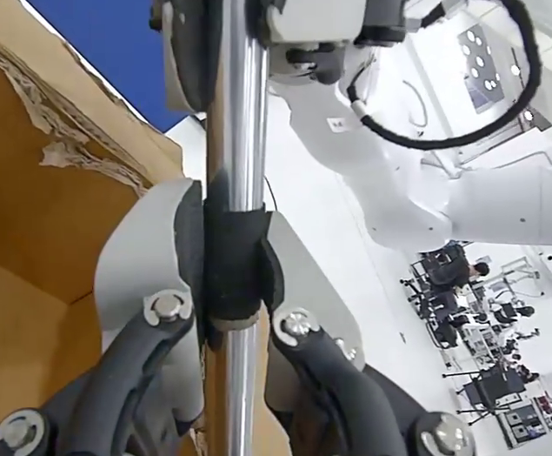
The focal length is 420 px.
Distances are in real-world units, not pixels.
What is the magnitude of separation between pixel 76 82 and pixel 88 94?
0.011m

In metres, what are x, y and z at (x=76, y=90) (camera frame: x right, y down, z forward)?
(-0.132, -0.091, 0.260)

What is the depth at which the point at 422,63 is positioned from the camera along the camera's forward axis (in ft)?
29.174

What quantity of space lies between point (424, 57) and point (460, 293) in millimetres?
5063

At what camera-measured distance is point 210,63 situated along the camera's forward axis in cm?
14.7

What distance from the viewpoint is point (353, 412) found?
7.8 cm

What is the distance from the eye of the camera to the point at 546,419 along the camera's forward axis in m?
5.559

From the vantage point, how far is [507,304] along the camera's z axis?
686.5 centimetres

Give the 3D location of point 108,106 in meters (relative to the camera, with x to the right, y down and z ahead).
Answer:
(-0.125, -0.091, 0.297)

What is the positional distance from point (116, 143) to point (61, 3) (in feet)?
2.457

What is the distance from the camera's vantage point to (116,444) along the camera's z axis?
71 millimetres

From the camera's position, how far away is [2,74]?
0.703ft

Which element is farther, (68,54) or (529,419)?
(529,419)

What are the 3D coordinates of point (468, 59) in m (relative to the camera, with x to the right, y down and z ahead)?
(3.947, -3.462, 8.845)

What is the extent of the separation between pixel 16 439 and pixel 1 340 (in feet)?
0.891

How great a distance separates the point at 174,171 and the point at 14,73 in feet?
0.470

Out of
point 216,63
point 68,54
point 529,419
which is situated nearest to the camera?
point 216,63

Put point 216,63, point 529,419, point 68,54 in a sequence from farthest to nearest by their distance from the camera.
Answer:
point 529,419, point 68,54, point 216,63

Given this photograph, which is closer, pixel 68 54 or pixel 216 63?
pixel 216 63

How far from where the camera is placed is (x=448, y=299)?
630.7 cm

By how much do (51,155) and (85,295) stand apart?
15.4cm

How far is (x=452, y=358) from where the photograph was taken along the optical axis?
6.293 m
